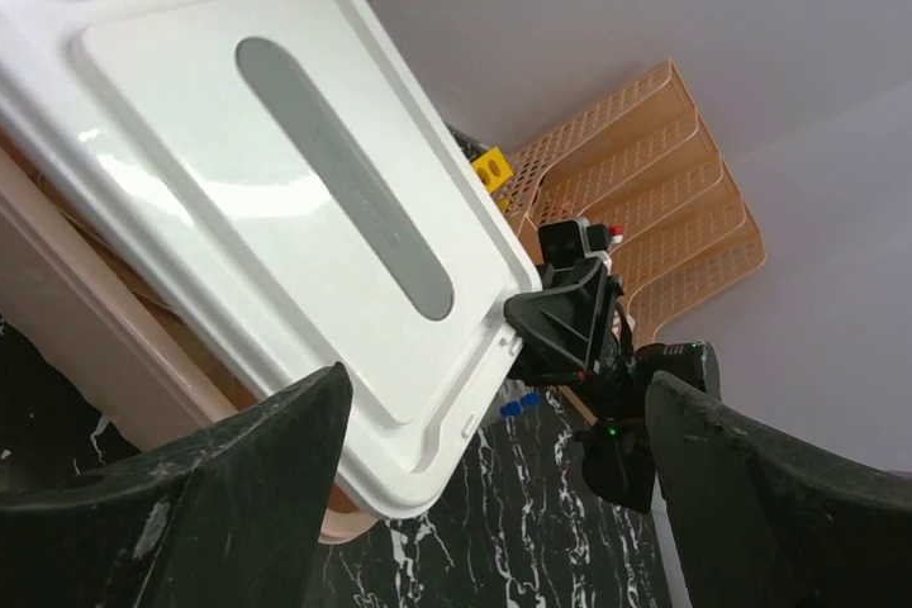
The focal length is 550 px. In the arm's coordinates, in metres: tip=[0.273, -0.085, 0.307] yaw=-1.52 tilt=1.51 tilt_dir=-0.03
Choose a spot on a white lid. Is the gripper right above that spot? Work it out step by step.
White lid: at (204, 113)
Where the gripper would land: (251, 462)
Gap right in the image ≈ -0.068 m
Gap up in the image ≈ 0.135 m
Image right, in the arm's axes = (cos(yaw), sin(yaw)) = (cos(-1.52), sin(-1.52)) = (0.051, -0.999)
Image up, in the arm's axes = (-sin(yaw), cos(yaw)) = (0.999, 0.051)
Move = gap right × image right + gap up × image up = -0.068 × (0.051, -0.999) + 0.135 × (0.999, 0.051) = (0.131, 0.075) m
Target = tip + move = (0.273, -0.085) + (0.131, 0.075) = (0.404, -0.010) m
Length of the move = √(0.131² + 0.075²) = 0.151 m
Lined up (within 0.02 m)? 0.151 ≥ 0.02, so no
